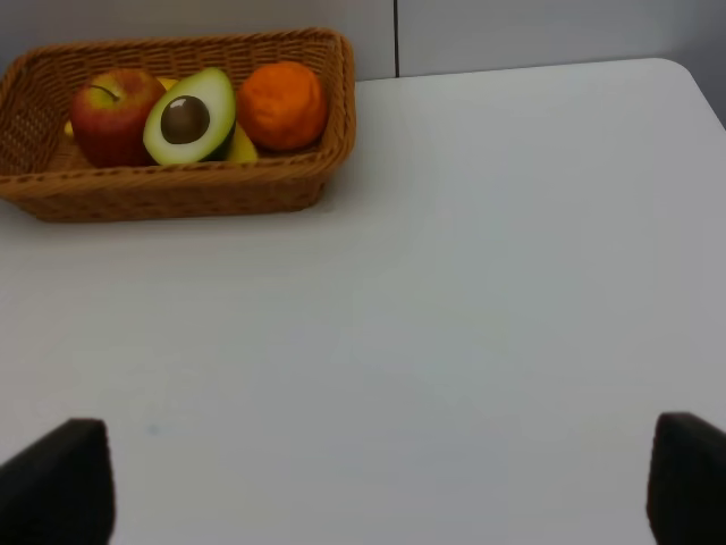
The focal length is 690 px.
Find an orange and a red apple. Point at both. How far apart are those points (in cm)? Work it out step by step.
Orange: pixel (280, 99), depth ~ 55.4 cm
Red apple: pixel (111, 107), depth ~ 53.0 cm
Difference in the image plane ~ 12.6 cm
Depth difference = 55.4 - 53.0 = 2.4 cm
Total distance = sqrt(difference in the image plane**2 + depth difference**2) = sqrt(12.6**2 + 2.4**2) = 12.8 cm
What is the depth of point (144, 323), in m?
0.487
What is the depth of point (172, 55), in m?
0.633
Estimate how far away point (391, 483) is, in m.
0.401
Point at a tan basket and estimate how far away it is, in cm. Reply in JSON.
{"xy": [47, 176], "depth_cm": 49.8}
